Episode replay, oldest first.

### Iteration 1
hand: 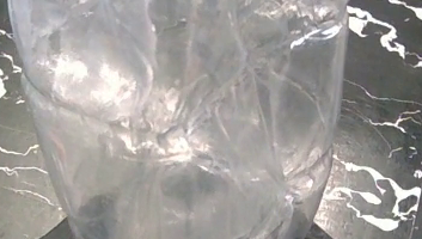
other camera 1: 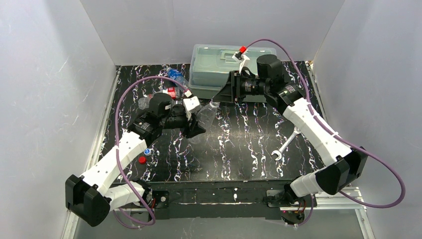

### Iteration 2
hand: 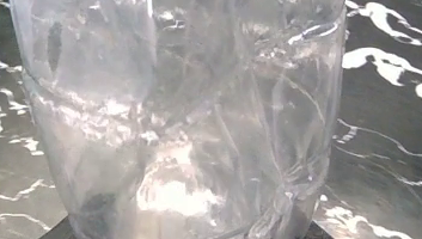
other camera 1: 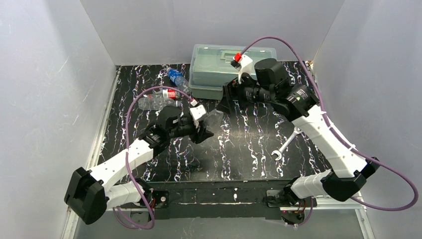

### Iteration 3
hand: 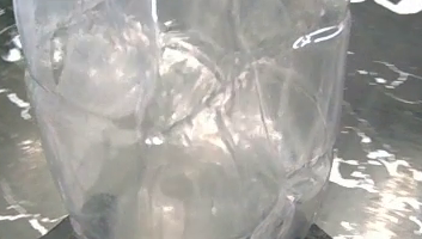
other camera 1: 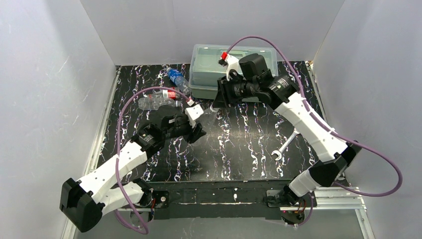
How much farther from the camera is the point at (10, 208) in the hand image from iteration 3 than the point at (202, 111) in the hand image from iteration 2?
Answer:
254 mm
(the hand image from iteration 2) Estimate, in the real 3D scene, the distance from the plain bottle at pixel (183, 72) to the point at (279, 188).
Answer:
27 mm
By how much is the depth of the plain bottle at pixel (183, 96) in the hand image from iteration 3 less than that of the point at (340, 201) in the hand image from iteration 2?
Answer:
258 mm
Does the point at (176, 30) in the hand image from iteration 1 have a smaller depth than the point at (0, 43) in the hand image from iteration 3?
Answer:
yes
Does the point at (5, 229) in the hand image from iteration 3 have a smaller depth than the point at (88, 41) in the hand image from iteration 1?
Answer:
no
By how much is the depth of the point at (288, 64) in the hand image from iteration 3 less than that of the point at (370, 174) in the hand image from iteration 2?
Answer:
260 mm
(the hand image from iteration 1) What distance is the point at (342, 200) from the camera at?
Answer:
369 mm
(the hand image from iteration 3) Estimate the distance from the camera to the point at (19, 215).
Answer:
330 mm
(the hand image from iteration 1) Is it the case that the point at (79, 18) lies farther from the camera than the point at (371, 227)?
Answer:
no
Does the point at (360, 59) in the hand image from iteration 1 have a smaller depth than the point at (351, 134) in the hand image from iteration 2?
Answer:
no
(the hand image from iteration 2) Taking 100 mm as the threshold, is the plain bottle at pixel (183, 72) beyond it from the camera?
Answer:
no
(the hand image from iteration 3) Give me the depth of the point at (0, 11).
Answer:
378 mm
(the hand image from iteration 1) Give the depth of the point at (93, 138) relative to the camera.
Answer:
79 mm
